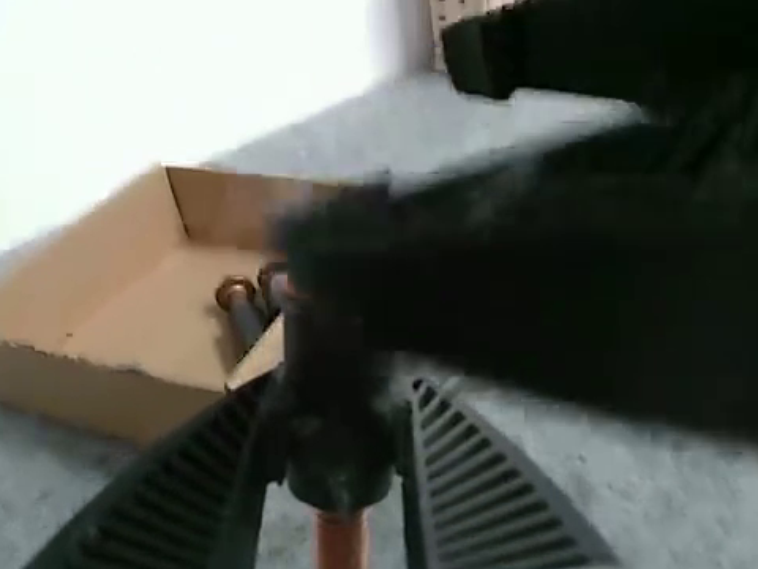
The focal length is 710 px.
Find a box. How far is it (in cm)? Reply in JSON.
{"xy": [105, 337], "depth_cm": 36.6}
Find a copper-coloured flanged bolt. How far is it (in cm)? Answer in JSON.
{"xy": [234, 294], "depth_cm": 35.3}
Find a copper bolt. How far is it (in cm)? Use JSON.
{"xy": [343, 535], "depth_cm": 11.9}
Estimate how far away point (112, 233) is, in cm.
38.5
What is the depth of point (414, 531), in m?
0.09
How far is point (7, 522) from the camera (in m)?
0.28
